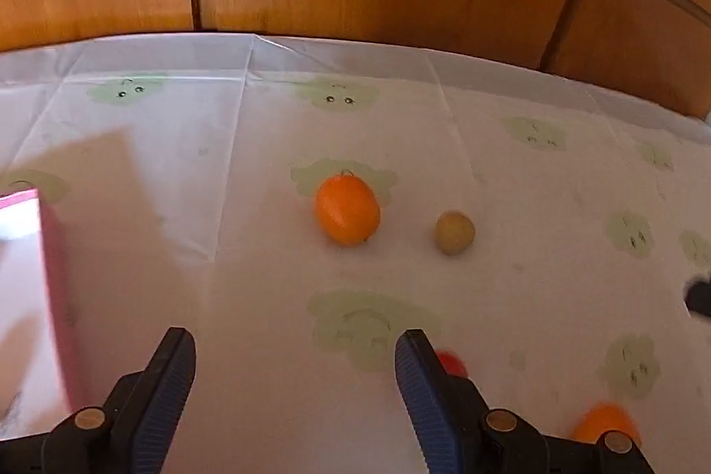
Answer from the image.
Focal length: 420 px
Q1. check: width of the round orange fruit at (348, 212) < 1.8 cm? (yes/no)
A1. no

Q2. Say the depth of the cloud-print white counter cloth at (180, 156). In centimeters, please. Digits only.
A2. 26.8

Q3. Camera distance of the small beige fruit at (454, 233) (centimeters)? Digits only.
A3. 23.0

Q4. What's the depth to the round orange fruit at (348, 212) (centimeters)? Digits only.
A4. 22.3

